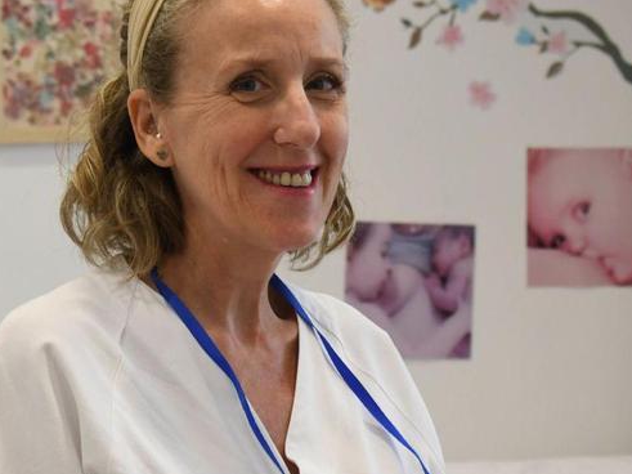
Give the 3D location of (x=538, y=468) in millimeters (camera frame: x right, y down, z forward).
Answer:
(476, 494, 2540)

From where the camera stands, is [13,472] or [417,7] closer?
[13,472]

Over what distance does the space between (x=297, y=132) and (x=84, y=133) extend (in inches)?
13.4

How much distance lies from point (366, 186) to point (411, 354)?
1.29ft

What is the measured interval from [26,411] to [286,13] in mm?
513

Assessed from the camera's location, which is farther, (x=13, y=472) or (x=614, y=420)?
(x=614, y=420)

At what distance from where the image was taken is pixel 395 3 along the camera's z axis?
266 cm

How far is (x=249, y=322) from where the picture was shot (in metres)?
1.47

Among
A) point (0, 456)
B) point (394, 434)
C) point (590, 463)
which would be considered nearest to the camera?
point (0, 456)

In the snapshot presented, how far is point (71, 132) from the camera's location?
1.55 meters

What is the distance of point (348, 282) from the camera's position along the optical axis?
2685 millimetres

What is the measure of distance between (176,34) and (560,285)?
157 centimetres

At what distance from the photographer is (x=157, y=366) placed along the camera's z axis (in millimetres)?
1322

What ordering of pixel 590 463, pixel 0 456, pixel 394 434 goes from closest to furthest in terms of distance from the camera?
pixel 0 456 → pixel 394 434 → pixel 590 463

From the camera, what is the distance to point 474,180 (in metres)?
2.68

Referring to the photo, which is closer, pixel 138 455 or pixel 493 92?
pixel 138 455

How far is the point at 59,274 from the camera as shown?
8.72ft

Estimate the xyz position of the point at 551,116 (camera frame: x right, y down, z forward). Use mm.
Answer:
(533, -273, 2689)

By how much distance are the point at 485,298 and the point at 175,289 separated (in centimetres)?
139

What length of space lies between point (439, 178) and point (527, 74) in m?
0.31

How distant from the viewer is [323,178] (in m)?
1.40

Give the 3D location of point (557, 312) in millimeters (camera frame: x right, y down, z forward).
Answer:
(554, 173, 2720)

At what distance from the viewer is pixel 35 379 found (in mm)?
1209
